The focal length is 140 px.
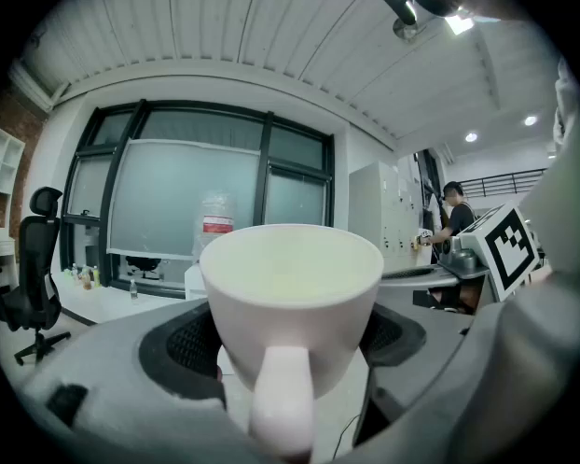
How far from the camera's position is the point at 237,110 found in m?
1.30

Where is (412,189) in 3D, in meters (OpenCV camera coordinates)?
(1.468, -0.508, 1.339)

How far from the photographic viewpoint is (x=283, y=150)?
5.285ft

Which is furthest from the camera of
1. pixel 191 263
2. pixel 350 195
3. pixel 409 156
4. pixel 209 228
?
pixel 409 156

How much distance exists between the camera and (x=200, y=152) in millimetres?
1199

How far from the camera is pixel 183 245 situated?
117.6cm

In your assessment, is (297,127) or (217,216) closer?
(217,216)

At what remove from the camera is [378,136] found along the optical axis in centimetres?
170.7

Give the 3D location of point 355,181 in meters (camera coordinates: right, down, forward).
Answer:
(0.707, -0.540, 1.389)

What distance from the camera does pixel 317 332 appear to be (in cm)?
6.5

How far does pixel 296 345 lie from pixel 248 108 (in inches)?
81.05

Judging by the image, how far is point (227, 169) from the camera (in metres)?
1.31

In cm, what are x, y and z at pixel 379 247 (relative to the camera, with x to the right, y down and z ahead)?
(76.7, 13.7, 108.5)

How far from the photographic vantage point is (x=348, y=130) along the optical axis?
1.53 m

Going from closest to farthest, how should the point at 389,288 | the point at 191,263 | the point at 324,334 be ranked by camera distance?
the point at 324,334, the point at 389,288, the point at 191,263

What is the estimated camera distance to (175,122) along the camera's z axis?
108.4 cm

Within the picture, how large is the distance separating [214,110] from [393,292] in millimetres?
2079

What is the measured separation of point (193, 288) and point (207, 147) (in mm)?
1358

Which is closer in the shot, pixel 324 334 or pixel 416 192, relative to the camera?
pixel 324 334

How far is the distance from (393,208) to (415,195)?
60.5 cm

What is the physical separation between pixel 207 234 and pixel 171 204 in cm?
81.4

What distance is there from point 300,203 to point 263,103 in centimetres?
127.5

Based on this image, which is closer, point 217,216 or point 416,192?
point 217,216
